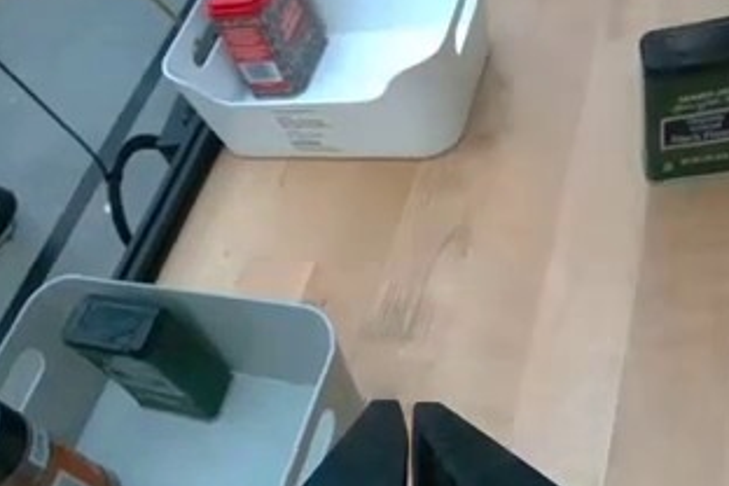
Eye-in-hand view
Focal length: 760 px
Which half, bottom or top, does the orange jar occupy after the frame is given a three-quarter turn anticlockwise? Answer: top
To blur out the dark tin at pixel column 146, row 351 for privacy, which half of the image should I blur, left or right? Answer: left
